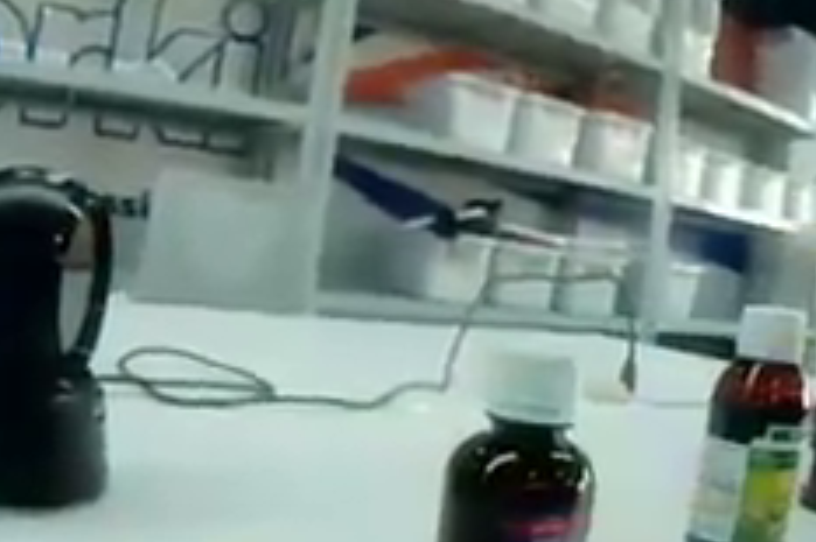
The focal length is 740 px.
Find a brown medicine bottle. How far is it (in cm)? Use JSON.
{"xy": [520, 484], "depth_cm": 23.1}
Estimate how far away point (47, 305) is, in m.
0.286
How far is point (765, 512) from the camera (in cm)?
31.2
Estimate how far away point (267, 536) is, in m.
0.315
